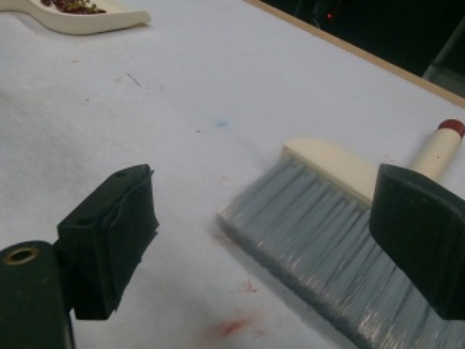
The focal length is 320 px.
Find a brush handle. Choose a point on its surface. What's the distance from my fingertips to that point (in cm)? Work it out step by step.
Where the fingertips would meet: at (262, 192), depth ≈ 11.2 cm
Brush handle: at (433, 157), depth ≈ 22.7 cm
Forward = object depth − fingertip depth = 22.7 − 11.2 = 11.5 cm
Right of the fingertips ≈ 13.3 cm
Down from the fingertips ≈ -1.8 cm
Straight-line distance = √(forward² + right² + down²) = √(11.5² + 13.3² + (-1.8)²) = 17.7 cm
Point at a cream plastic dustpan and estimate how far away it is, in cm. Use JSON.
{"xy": [76, 25], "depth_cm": 29.1}
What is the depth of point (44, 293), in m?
0.054
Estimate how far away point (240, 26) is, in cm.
40.6
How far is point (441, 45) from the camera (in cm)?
140.8
